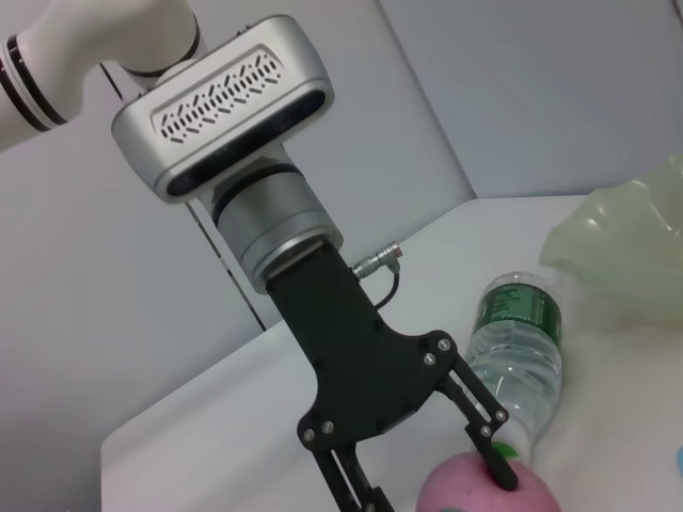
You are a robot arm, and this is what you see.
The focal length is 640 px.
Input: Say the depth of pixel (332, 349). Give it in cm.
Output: 29.8 centimeters
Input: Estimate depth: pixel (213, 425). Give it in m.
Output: 0.655 meters
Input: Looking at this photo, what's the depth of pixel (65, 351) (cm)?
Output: 76.8 centimeters
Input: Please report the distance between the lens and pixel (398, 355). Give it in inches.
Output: 11.5 inches
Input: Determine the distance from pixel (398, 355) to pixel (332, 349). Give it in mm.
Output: 31 millimeters
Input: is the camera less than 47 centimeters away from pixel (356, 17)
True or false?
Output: false
